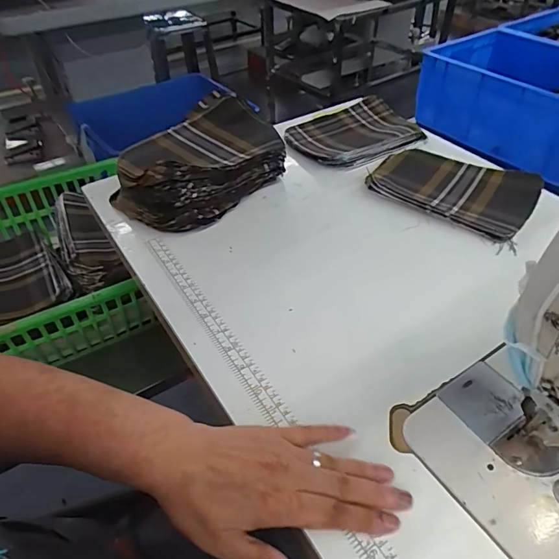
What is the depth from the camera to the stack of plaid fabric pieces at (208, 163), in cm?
58.8
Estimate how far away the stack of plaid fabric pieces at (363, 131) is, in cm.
71.2
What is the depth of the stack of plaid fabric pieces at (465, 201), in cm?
60.6
